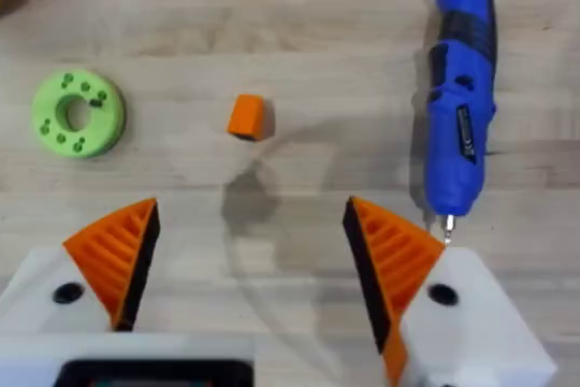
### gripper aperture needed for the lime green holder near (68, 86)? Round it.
Approximately 9 centimetres.

